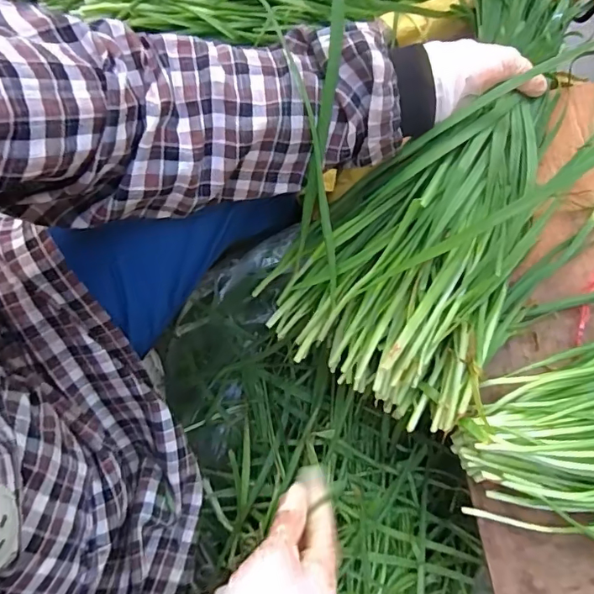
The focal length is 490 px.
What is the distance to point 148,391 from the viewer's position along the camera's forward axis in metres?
0.438

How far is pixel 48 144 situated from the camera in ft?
0.829

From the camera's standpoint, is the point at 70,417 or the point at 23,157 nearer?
the point at 23,157

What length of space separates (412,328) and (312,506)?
0.604ft

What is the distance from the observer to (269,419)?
555 mm

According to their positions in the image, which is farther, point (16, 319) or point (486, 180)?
point (16, 319)

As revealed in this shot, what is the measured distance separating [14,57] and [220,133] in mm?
117

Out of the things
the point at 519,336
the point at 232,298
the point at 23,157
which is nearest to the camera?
the point at 23,157

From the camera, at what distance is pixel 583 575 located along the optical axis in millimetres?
380

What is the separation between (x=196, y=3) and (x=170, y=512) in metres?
0.451

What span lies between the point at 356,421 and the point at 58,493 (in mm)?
281

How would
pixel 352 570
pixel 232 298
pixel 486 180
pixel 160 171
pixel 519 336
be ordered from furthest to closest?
pixel 232 298 → pixel 352 570 → pixel 519 336 → pixel 486 180 → pixel 160 171

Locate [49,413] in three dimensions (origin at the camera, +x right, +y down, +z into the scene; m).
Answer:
(-0.170, 0.077, 0.374)

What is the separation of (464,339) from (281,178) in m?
0.178

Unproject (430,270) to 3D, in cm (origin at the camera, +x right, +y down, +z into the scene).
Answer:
(9.9, -2.1, 34.9)

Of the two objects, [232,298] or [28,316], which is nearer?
[28,316]

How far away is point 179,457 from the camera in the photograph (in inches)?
18.08

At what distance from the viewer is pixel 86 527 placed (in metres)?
0.385

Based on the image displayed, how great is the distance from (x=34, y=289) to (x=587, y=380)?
0.416 metres

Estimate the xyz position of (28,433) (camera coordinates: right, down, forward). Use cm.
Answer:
(-17.3, 8.6, 35.5)

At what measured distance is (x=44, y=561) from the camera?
0.350m

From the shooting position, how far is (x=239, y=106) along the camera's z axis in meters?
0.306

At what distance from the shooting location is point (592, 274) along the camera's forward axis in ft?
1.282
